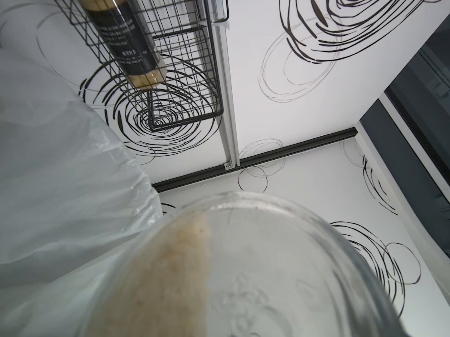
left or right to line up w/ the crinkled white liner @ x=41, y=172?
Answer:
left
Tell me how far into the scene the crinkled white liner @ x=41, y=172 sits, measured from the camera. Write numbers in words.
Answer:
six inches
